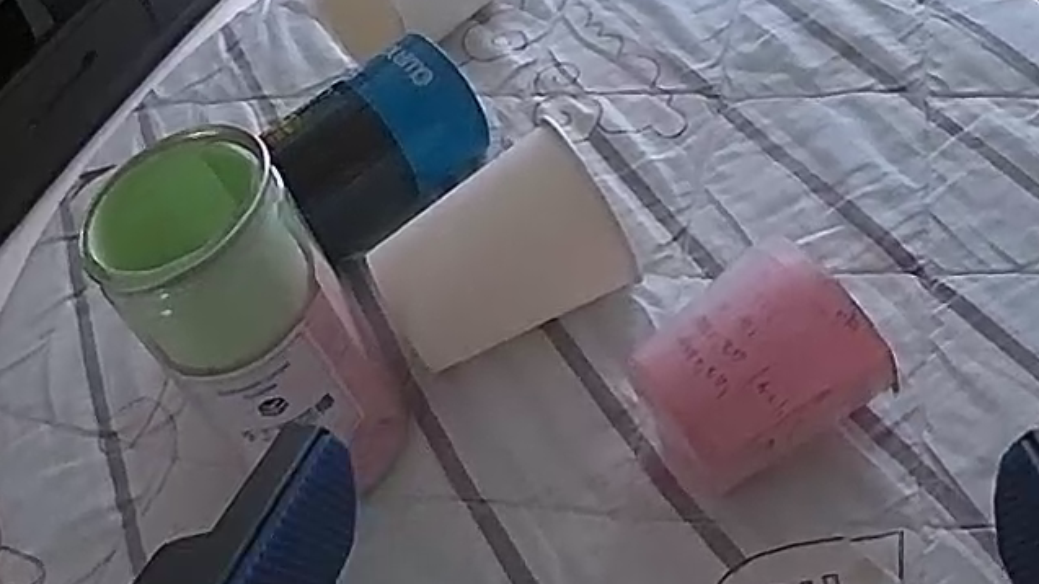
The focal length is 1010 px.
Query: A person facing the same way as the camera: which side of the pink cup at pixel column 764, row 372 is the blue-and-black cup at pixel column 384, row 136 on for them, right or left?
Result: left
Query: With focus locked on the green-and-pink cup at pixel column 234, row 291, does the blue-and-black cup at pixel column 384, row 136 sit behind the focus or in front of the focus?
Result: behind the focus
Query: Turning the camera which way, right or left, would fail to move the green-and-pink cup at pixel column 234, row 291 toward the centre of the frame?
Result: right
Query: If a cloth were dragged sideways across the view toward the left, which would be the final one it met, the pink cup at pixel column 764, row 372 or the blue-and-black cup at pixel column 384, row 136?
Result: the blue-and-black cup
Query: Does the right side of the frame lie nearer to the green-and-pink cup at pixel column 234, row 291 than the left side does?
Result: no
